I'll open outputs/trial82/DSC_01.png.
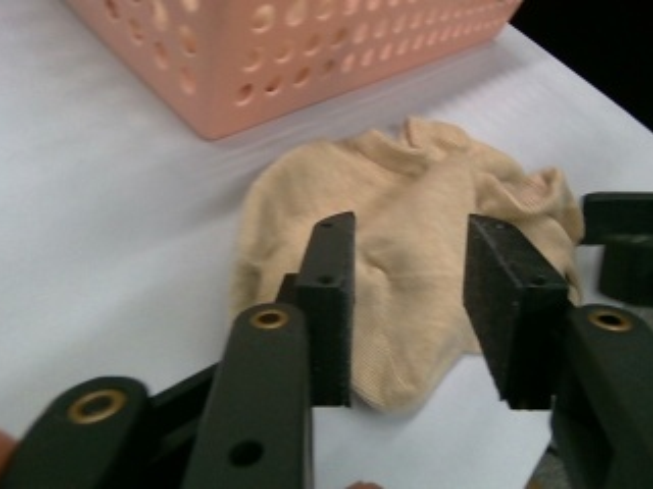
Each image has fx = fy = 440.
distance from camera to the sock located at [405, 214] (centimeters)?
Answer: 15.9 cm from the camera.
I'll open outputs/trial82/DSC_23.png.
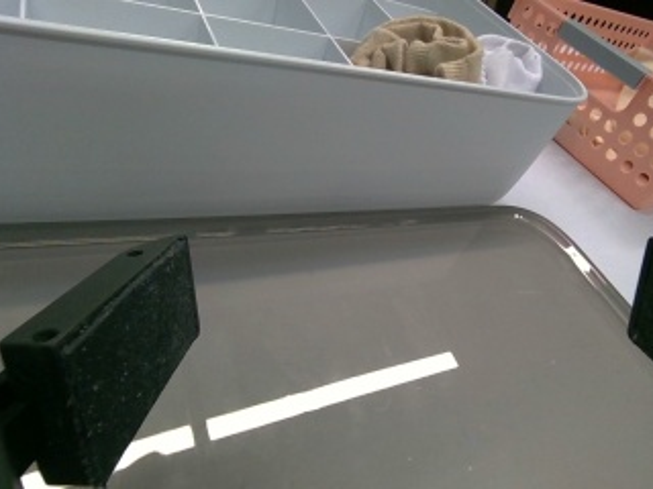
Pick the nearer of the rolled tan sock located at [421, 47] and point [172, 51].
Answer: Point [172, 51] is nearer.
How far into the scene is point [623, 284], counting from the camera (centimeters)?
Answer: The camera is 24.7 cm from point [623, 284].
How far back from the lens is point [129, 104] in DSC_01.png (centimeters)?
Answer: 17.9 cm.
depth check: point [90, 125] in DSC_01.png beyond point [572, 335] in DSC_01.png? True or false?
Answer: true
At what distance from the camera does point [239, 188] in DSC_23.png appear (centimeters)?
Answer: Maybe 17.7 cm.
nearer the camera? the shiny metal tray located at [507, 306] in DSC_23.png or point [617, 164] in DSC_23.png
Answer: The shiny metal tray located at [507, 306] in DSC_23.png sits closer.
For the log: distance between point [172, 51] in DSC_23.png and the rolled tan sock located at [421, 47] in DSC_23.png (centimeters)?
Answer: The distance is about 12.0 cm.
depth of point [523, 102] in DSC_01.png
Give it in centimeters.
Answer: 28.7 cm from the camera.
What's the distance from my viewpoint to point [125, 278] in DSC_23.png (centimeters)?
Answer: Maybe 7.4 cm.
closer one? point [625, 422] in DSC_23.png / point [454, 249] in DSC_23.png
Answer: I'd say point [625, 422] in DSC_23.png.
